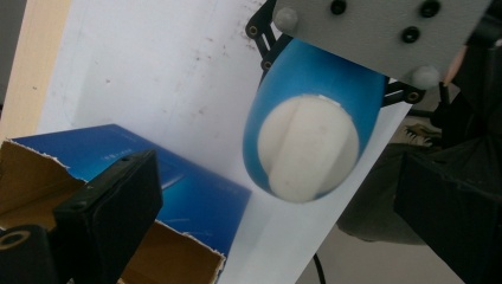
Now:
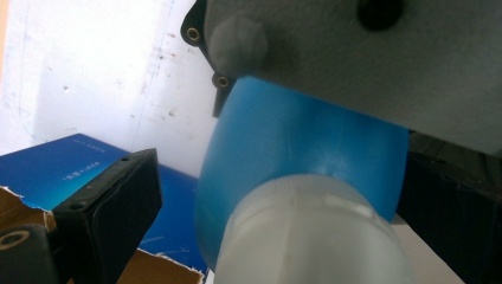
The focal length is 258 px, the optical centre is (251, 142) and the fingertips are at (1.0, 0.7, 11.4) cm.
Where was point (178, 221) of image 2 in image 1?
[202, 209]
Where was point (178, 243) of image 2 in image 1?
[202, 226]
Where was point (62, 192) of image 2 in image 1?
[100, 169]
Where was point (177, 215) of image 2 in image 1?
[201, 204]
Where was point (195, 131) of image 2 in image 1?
[222, 130]
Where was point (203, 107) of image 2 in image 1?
[230, 107]
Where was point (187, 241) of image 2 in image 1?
[210, 227]
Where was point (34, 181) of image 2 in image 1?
[79, 157]
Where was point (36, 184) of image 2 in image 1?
[78, 159]
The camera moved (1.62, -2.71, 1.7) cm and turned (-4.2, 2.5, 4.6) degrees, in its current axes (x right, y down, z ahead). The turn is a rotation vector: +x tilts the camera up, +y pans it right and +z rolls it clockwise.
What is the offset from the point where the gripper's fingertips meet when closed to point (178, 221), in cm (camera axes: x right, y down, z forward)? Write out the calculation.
Match in image 1: (202, 209)
Lens distortion: small
Corrected for the turn = (202, 209) rotated by (4.2, -2.5, -4.6) degrees = (196, 194)
Disparity in y = 194 − 221 = -27 px
Pixels from centre = 194 − 142 = 52 px
Depth = (focal length × move down − pixels from centre × move ahead) / disparity = (258 × (-2.71) − 52 × 1.7) / (-27) = (-699.18 − 88.4) / (-27) = -787.58 / (-27) = 29.2 cm
Right of the camera = (x − centre x) × depth / focal length = (178 − 251) × 29.2 / 258 = -8.3 cm
Down from the camera = (y − centre y) × depth / focal length = (221 − 142) × 29.2 / 258 = 8.9 cm
From the fingertips = (right, down, depth) − fingertips = (-8.3, 8.9, 29.2) − (1.0, 0.7, 11.4) = (-9.3, 8.2, 17.8) cm
Between the fingers? no
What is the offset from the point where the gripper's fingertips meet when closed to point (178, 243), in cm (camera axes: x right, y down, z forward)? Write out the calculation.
Match in image 1: (202, 226)
Lens distortion: small
Corrected for the turn = (202, 226) rotated by (4.2, -2.5, -4.6) degrees = (198, 210)
Disparity in y = 210 − 243 = -33 px
Pixels from centre = 210 − 142 = 68 px
Depth = (focal length × move down − pixels from centre × move ahead) / disparity = (258 × (-2.71) − 68 × 1.7) / (-33) = (-699.18 − 115.6) / (-33) = -814.78 / (-33) = 24.7 cm
Right of the camera = (x − centre x) × depth / focal length = (178 − 251) × 24.7 / 258 = -7.0 cm
Down from the camera = (y − centre y) × depth / focal length = (243 − 142) × 24.7 / 258 = 9.7 cm
From the fingertips = (right, down, depth) − fingertips = (-7.0, 9.7, 24.7) − (1.0, 0.7, 11.4) = (-8.0, 9.0, 13.3) cm
Between the fingers? no
